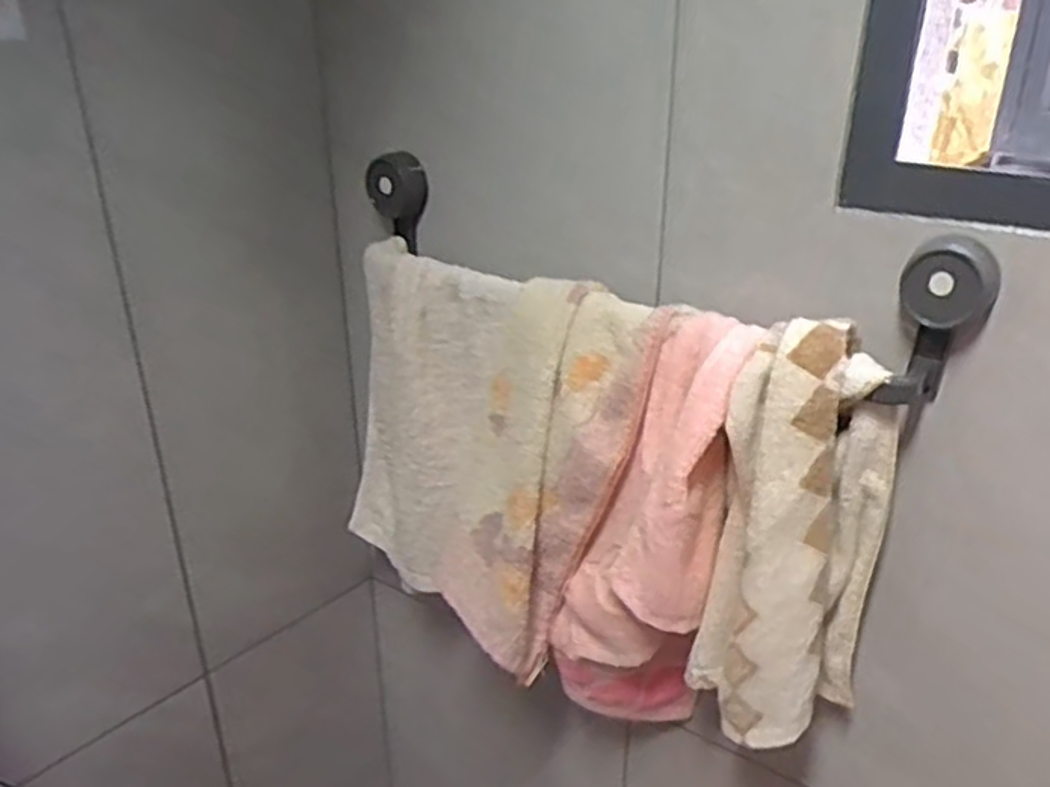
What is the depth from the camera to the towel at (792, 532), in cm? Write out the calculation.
Edge pixels: (830, 319), (762, 751)
True size across the line of sight ≈ 32.6 cm
Size in pixels = √((830 − 762)² + (751 − 319)²) = 437 px
Focal length ≈ 870 px
Depth = focal length × true size / size in pixels = 870 × 32.6 / 437 = 64.9 cm
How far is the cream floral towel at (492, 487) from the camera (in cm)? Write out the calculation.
Edge pixels: (613, 294), (494, 663)
True size across the line of sight ≈ 35.8 cm
Size in pixels = √((613 − 494)² + (663 − 294)²) = 388 px
Depth = focal length × true size / size in pixels = 870 × 35.8 / 388 = 80.3 cm
